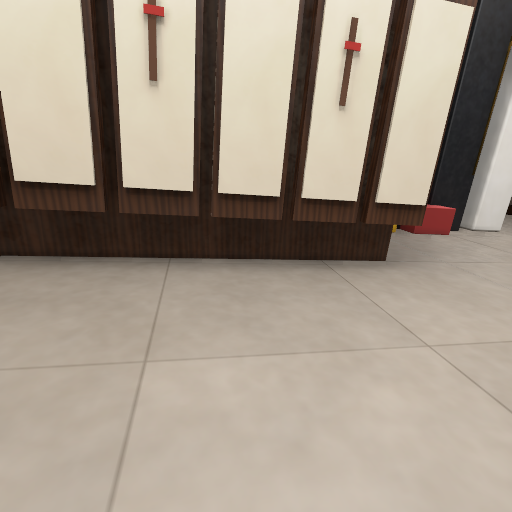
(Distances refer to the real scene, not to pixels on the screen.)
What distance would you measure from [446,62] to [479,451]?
1085 mm

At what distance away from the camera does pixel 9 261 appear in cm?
94.0

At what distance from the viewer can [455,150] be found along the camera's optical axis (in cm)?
197.9

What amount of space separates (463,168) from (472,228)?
49.7 centimetres

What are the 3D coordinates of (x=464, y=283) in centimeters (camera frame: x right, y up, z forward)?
(76.2, -10.1, 108.4)

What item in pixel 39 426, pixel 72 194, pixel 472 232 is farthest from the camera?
pixel 472 232

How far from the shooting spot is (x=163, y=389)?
475mm

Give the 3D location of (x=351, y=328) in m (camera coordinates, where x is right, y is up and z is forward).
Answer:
(0.228, -0.173, 0.707)

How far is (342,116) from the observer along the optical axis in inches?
36.96

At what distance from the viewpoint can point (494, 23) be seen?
1.775 m

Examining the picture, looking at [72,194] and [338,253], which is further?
[338,253]

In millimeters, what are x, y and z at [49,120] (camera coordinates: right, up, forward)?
(-552, 362, 793)

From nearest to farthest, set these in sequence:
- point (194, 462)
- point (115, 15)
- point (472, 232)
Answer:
point (194, 462)
point (115, 15)
point (472, 232)

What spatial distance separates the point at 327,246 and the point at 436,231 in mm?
1202

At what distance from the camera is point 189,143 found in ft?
2.876

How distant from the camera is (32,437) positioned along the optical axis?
37.9cm

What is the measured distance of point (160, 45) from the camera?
0.790m

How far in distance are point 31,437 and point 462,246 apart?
199.5 centimetres

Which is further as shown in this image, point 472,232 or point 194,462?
point 472,232

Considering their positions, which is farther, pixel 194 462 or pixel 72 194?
pixel 72 194

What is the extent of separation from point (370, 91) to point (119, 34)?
0.734 meters

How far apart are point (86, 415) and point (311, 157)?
0.874m

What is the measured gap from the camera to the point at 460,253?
5.017 feet
